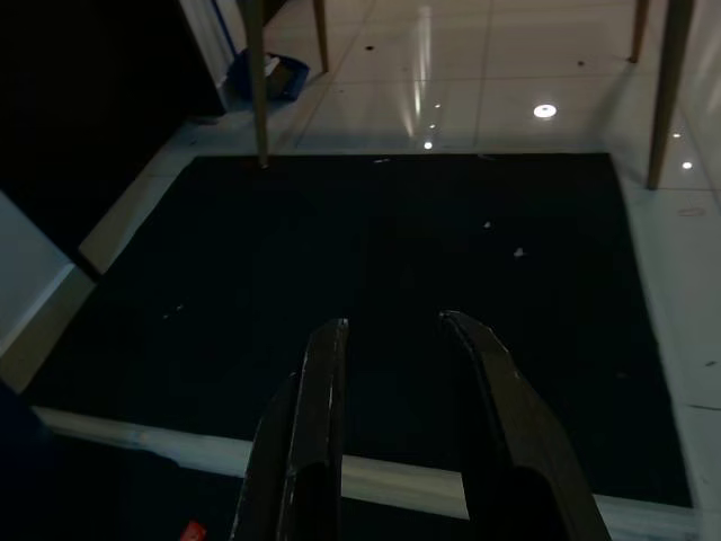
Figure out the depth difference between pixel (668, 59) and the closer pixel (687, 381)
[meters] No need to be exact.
0.14
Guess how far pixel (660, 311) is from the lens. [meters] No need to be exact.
0.89
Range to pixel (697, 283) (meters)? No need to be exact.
0.92
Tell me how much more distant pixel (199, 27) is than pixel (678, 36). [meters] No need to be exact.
0.65
